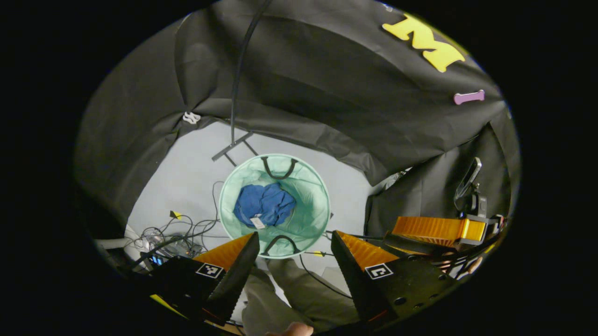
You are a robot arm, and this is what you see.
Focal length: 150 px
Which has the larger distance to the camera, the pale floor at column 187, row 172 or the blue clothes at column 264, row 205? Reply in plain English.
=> The pale floor is further.
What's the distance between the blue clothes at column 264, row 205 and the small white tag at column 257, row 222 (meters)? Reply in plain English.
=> roughly 0.082 m
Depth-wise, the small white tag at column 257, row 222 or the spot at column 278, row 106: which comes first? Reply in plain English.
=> I'd say the small white tag at column 257, row 222.
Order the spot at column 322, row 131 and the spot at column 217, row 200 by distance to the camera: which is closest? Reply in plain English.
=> Closer: the spot at column 217, row 200
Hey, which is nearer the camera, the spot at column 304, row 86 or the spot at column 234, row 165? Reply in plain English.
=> The spot at column 304, row 86 is in front.
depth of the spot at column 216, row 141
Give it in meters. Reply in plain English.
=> Close to 0.806 m.
